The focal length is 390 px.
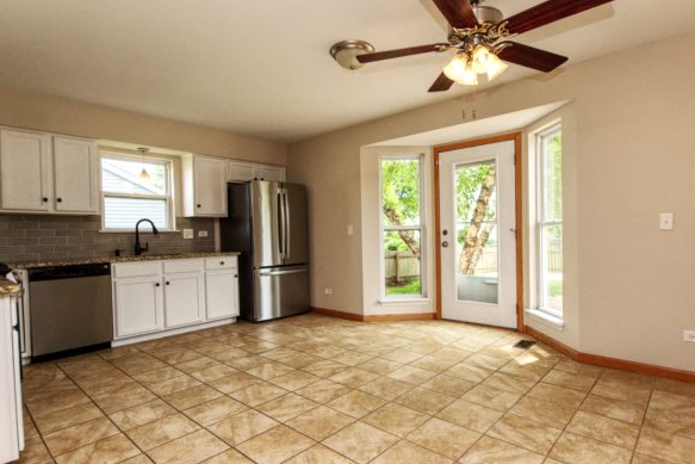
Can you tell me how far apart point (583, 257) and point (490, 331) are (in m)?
1.35

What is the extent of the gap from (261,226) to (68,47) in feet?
8.28

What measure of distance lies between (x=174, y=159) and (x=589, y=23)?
4422 mm

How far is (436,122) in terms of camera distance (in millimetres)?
4061

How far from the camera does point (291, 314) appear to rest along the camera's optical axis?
5.12m

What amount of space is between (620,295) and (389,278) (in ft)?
8.22

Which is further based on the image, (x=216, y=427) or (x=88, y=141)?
(x=88, y=141)

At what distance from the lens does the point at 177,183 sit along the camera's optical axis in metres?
4.88

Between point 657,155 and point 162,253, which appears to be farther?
point 162,253

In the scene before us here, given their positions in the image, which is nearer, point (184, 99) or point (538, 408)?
point (538, 408)

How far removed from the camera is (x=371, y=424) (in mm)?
2148

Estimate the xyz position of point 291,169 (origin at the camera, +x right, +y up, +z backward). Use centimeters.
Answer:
(-82, 90, -576)

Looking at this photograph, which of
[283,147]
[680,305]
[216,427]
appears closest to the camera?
[216,427]

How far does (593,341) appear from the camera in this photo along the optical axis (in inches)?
121

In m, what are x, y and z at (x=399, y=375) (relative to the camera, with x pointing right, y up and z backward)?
(0.40, -1.10, -2.90)

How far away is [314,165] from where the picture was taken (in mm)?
5424

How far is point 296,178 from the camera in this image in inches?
224

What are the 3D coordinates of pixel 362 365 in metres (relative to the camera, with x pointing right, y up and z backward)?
(0.13, -1.10, -3.13)

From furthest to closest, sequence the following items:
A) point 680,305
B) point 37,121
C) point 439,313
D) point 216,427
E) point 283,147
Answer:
point 283,147, point 439,313, point 37,121, point 680,305, point 216,427

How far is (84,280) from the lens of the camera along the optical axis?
3621mm

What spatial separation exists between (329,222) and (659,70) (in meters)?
3.61

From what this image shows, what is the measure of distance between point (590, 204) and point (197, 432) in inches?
128

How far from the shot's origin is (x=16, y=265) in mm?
3320
